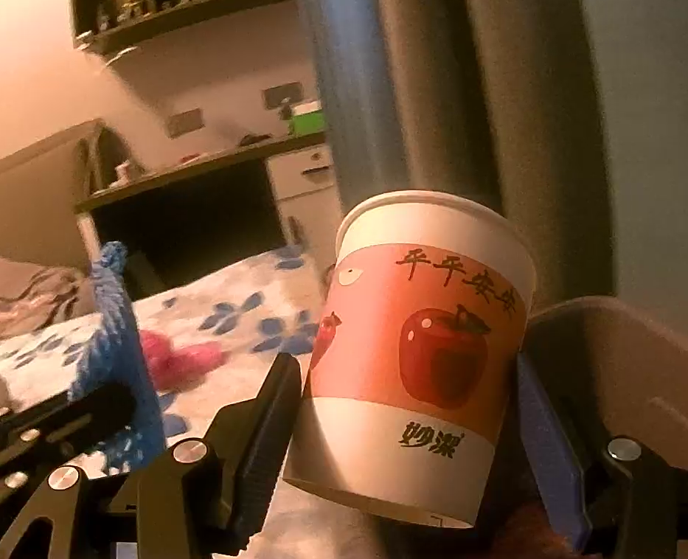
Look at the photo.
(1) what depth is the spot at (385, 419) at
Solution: approximately 3.7 in
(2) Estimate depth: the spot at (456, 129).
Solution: approximately 13.8 in
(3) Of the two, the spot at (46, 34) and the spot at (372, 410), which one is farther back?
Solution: the spot at (46, 34)
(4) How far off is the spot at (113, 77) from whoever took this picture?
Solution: approximately 69.2 in
